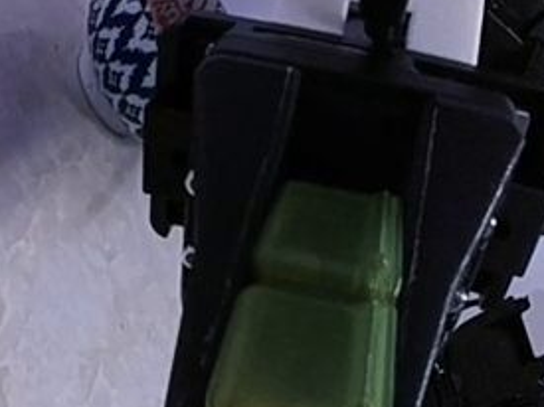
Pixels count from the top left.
i need the depth for pixel (x=501, y=222) 16.6 cm
Between pixel (x=487, y=291) and pixel (x=374, y=338), which is nearer the lens? pixel (x=374, y=338)
Is pixel (x=380, y=147) or is pixel (x=196, y=342) the farther one from the camera? pixel (x=380, y=147)
Guess how far pixel (x=196, y=244) is from the lens. 11.9 cm
Estimate how far from the lens pixel (x=420, y=161) is. 13.1 cm
distance from pixel (x=196, y=342) to pixel (x=380, y=147)? 6.0 cm
